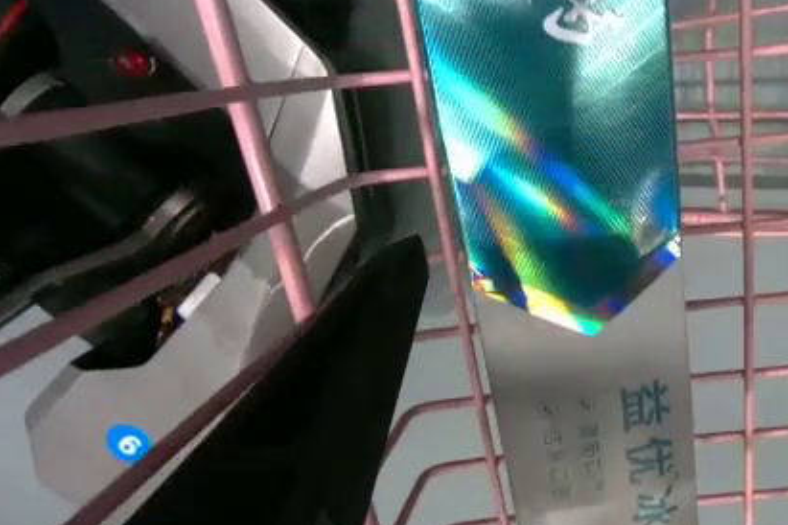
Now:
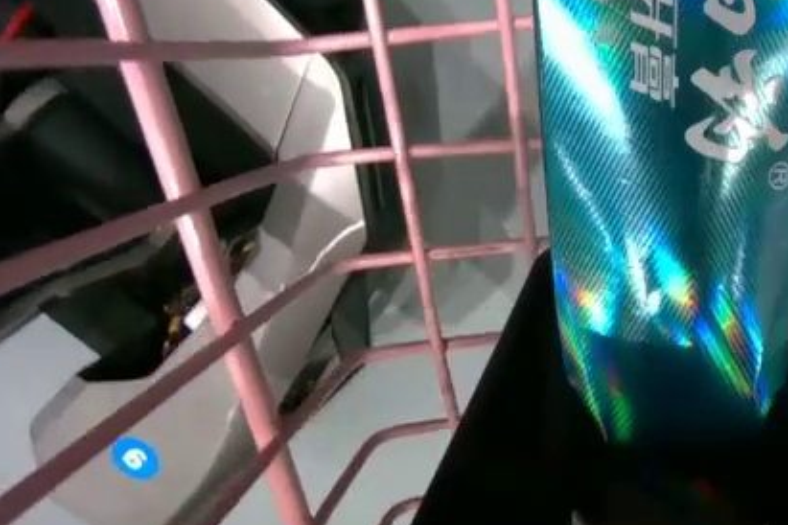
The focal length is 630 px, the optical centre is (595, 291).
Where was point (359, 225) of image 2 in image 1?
[350, 216]
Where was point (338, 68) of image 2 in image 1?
[327, 62]
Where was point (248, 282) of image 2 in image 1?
[241, 271]
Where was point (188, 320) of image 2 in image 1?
[182, 310]
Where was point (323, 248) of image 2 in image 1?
[313, 237]
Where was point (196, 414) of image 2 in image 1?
[189, 401]
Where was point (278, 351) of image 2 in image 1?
[270, 339]
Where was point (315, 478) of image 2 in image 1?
hidden
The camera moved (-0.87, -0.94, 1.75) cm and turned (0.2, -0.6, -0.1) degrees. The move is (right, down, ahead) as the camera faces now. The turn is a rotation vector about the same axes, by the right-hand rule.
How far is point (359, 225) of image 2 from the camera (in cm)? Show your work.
In image 1: (350, 216)
Lens distortion: small
Without the rotation = (350, 216) rotated by (-0.2, 0.6, 0.1) degrees = (358, 218)
Parallax in y = 218 - 225 = -7 px, too small to triangulate
Depth ≈ 56.3 cm
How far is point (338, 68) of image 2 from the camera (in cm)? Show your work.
In image 1: (327, 62)
Lens distortion: small
Without the rotation = (327, 62) rotated by (-0.2, 0.6, 0.1) degrees = (335, 65)
Parallax in x = 335 - 338 = -3 px, too small to triangulate
Depth ≈ 50.8 cm
